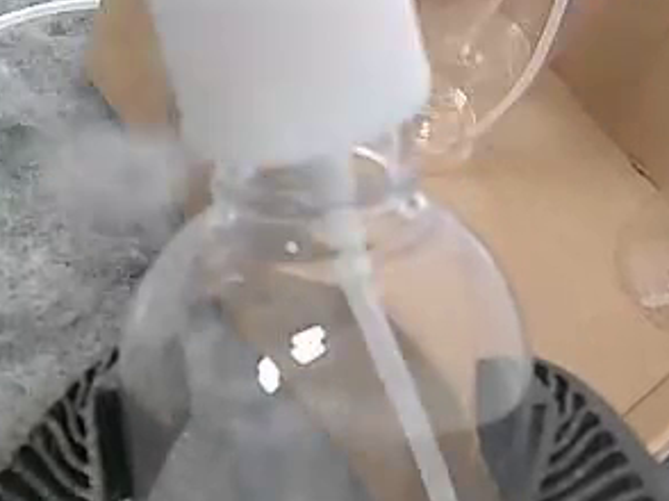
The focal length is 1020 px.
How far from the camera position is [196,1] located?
0.08 m

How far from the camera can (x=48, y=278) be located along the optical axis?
22.8cm

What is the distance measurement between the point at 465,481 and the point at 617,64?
262 mm

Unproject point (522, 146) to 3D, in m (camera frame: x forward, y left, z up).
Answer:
(0.337, -0.062, 0.034)

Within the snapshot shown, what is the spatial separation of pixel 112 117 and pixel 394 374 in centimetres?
16.9

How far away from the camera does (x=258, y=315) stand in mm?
101

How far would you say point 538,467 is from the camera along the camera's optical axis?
110 millimetres

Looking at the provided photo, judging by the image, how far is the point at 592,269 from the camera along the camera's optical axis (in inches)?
12.59

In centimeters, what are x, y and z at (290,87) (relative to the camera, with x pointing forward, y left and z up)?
(8.2, 0.4, 1.3)

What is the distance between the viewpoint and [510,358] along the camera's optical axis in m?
0.11

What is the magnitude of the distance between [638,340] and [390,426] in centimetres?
22.5

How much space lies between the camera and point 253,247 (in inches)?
3.85

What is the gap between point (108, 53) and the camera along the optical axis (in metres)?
0.25

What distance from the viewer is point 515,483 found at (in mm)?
110

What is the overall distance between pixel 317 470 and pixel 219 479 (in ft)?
0.04

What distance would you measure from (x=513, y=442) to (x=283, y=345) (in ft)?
0.09

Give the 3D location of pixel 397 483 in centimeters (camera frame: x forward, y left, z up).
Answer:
(10.6, -0.6, -2.3)

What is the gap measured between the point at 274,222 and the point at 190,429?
0.090 ft
